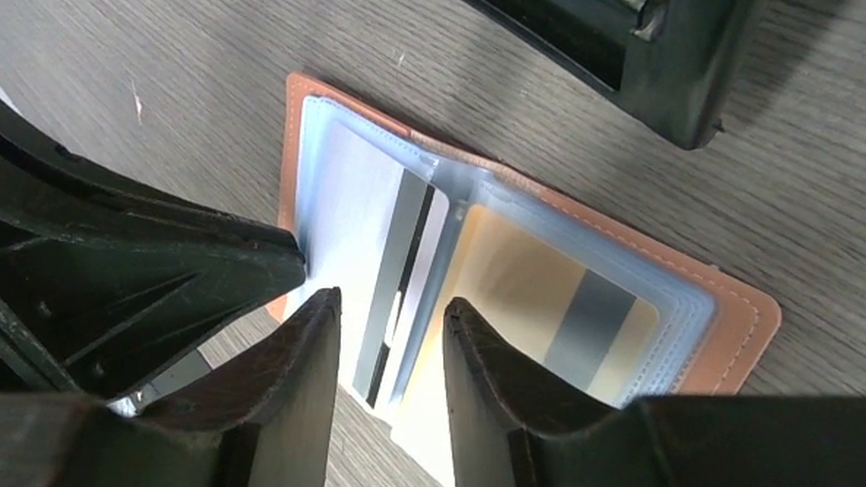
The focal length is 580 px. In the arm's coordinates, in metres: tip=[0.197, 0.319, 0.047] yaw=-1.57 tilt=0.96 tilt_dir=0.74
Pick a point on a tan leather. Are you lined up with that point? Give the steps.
Tan leather: pixel (746, 321)
Where the gripper would land if lowered straight down: (442, 287)
Error right in the image: about 0.075 m
Error up in the image: about 0.008 m, after correcting for the viewing angle (in raw pixels, the point is below the landing spot)
Image right, in the arm's axes = (cos(yaw), sin(yaw)) = (cos(-1.57), sin(-1.57)) = (0.001, -1.000)
Image up, in the arm's axes = (-sin(yaw), cos(yaw)) = (1.000, 0.001)
Move = error right * image right + error up * image up = 0.075 * (0.001, -1.000) + 0.008 * (1.000, 0.001) = (0.008, -0.075) m
Goal = tip + move = (0.197, 0.319) + (0.008, -0.075) = (0.205, 0.244) m
Distance to move = sqrt(0.008^2 + (-0.075)^2) = 0.075 m
Lined up (within 0.02 m)? 0.075 >= 0.02, so no
